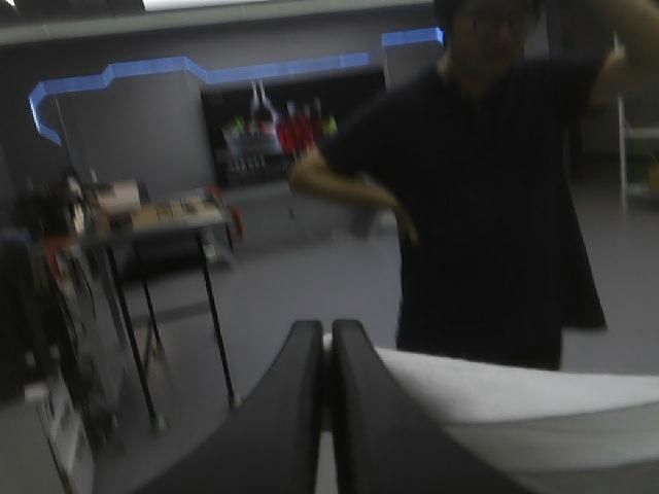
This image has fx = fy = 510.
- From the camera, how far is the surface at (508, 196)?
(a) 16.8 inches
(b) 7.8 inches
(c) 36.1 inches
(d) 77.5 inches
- c
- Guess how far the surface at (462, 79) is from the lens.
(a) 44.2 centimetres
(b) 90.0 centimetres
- b
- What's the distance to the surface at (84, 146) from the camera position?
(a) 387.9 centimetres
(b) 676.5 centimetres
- a
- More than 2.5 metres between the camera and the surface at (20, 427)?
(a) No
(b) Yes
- a
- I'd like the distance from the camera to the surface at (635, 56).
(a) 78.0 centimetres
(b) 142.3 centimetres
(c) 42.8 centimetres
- a
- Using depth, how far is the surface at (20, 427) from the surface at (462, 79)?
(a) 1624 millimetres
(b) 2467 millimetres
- a
